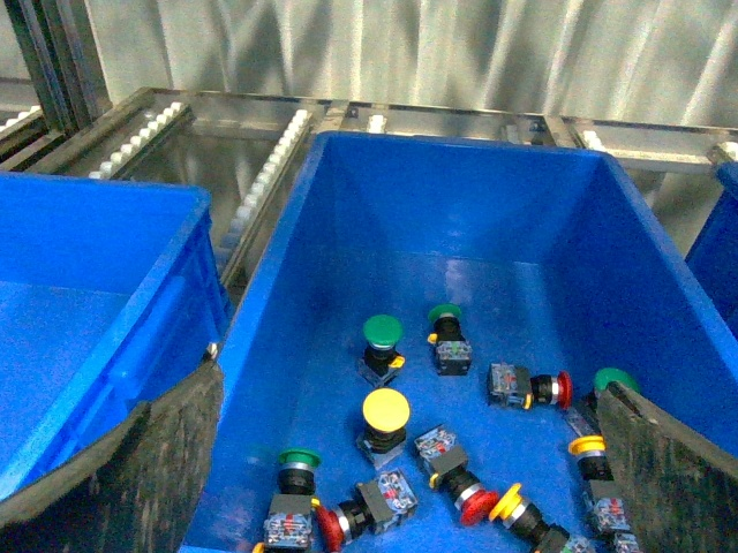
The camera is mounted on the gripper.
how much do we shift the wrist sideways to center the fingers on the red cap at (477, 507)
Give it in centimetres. right: 8.0
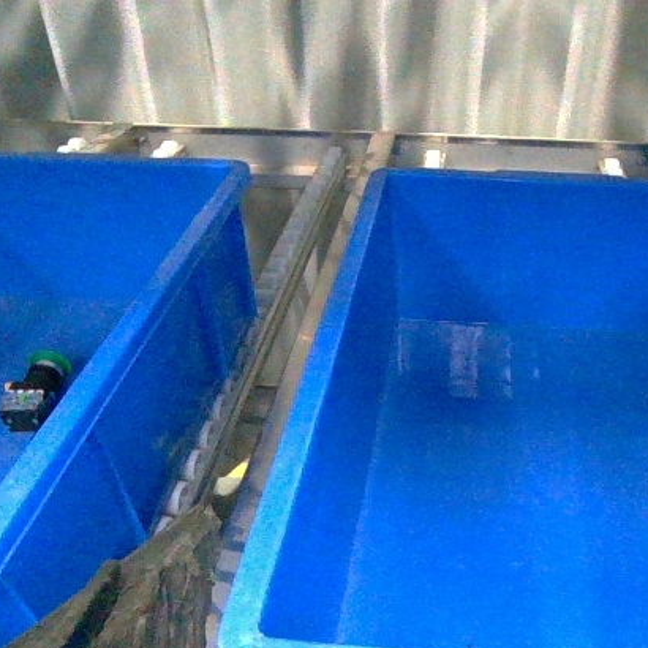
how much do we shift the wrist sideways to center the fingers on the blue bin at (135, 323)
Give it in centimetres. left: 19.7
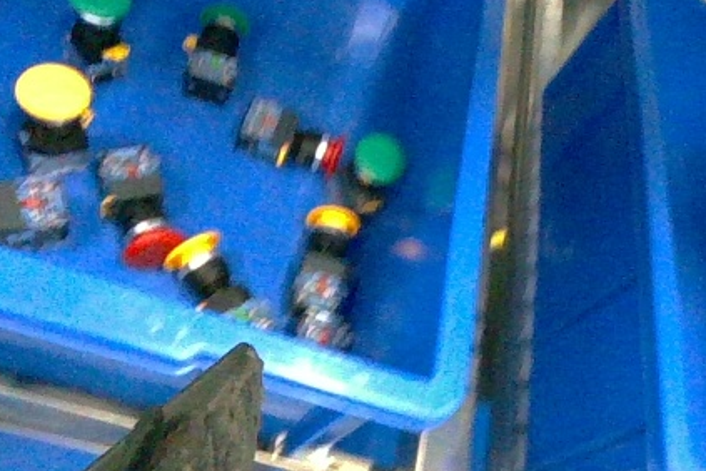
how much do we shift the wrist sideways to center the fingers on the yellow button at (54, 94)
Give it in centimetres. left: 23.6
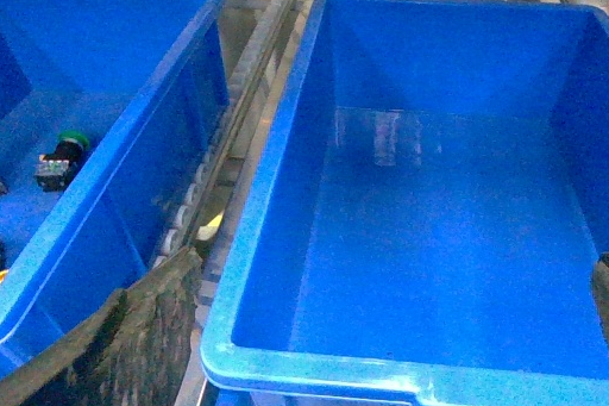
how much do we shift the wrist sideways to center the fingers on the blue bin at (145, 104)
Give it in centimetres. left: 19.3
